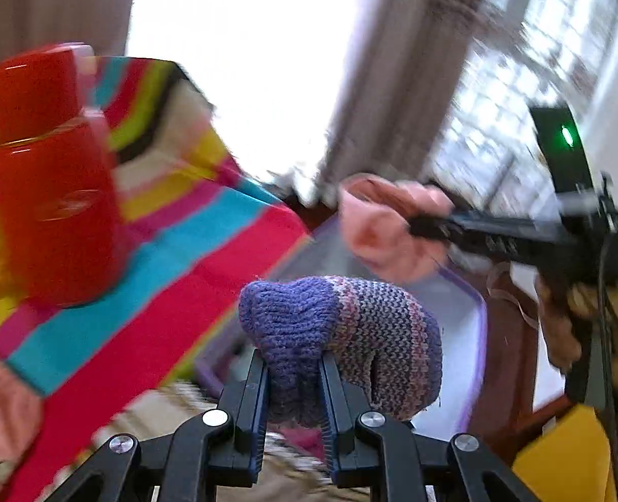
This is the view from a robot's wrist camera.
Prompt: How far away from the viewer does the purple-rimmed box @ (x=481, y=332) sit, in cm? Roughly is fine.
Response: It's 36 cm away.

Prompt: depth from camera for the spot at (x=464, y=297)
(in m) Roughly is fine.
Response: Maybe 0.41 m.

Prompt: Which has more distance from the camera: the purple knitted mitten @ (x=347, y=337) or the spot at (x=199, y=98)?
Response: The spot at (x=199, y=98) sits farther back.

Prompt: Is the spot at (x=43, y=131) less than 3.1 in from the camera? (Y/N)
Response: N

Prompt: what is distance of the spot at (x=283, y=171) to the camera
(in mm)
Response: Approximately 1484 mm.

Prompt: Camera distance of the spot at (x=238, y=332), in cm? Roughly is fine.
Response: Looks like 26 cm.

